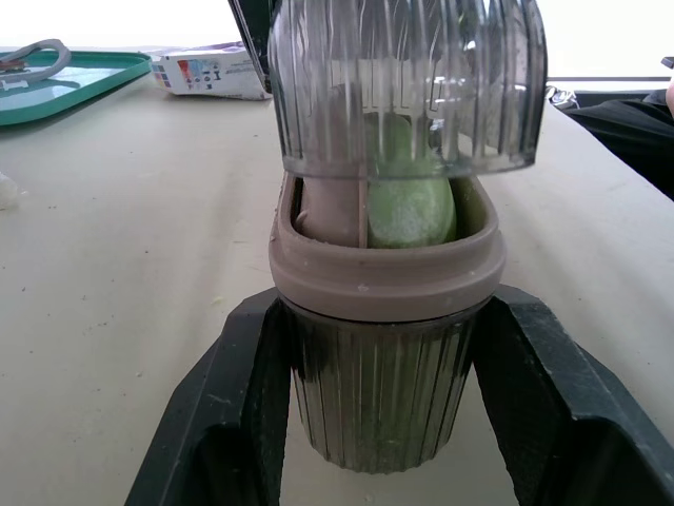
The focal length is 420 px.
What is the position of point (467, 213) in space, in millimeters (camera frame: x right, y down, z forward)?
(23, -8, 78)

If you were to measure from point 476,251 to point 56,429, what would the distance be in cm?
13.7

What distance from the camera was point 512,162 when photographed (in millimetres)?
73

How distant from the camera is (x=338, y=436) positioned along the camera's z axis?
3.63 inches

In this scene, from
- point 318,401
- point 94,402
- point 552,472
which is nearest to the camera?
point 552,472

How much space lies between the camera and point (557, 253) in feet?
0.660

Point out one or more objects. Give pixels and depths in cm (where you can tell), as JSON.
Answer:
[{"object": "clear lid", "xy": [405, 84]}, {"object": "soap case", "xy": [381, 406], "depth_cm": 8.2}, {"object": "green soap", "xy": [410, 206], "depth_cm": 6.8}]

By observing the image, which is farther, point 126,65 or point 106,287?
point 126,65

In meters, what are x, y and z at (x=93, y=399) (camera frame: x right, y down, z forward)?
(-0.082, 0.047, 0.137)

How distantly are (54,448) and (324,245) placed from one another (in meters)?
0.117

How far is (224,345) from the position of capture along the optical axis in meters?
0.068

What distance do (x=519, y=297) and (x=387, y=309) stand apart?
28 millimetres

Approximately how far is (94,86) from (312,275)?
40.5 centimetres

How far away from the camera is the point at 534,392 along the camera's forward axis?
2.46 inches

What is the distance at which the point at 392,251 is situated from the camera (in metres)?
0.065

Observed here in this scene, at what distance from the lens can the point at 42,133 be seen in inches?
13.07

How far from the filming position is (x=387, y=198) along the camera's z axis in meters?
0.067

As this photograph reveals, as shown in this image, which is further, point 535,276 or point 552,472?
point 535,276
